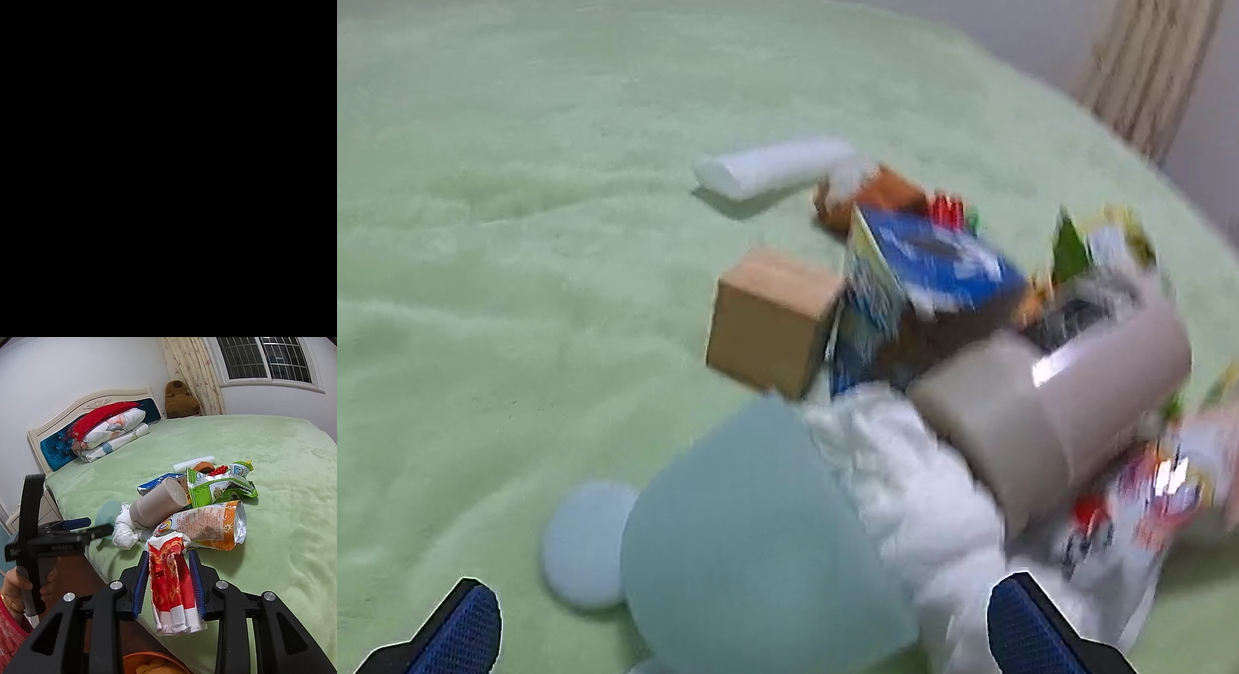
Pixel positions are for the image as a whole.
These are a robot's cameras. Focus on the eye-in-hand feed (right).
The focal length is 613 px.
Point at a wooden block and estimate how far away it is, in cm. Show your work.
Position in the image: (771, 321)
Edge pixels: (751, 388), (786, 254)
Size in the image = sqrt((786 - 751)^2 + (388 - 254)^2) = 138 px
Actual size: about 5.0 cm
Distance from the camera = focal length * actual size / size in the image = 613 * 5.0 / 138 = 22.2 cm
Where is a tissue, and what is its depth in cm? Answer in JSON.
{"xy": [911, 489], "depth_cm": 13.8}
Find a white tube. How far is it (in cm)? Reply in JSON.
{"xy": [771, 167], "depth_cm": 31.2}
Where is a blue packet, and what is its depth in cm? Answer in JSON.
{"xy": [928, 264], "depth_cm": 18.7}
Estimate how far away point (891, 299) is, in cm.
18.0
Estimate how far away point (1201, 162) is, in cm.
163.4
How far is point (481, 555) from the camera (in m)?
0.15
